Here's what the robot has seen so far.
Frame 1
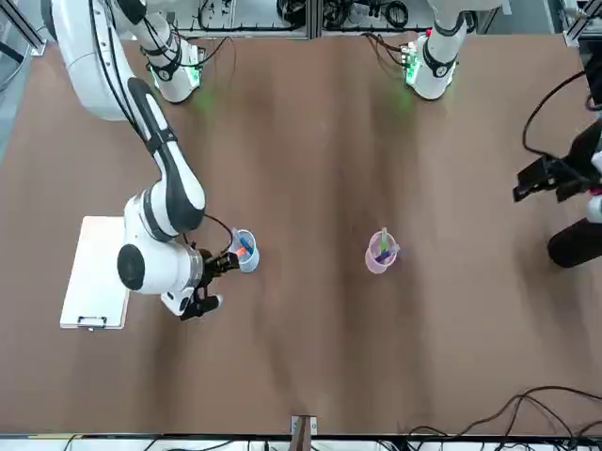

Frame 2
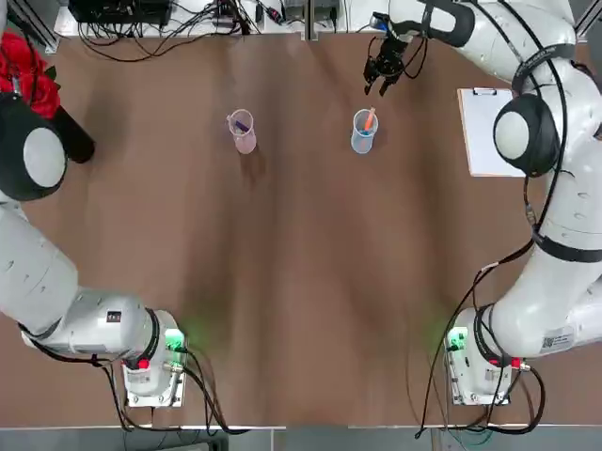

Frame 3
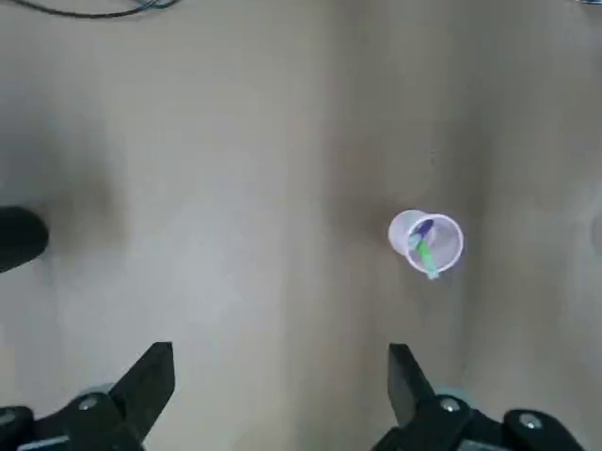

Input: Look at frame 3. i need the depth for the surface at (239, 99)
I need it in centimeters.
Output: 58.2 centimeters
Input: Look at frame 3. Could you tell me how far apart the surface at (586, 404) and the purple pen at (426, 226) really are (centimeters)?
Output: 52.4 centimeters
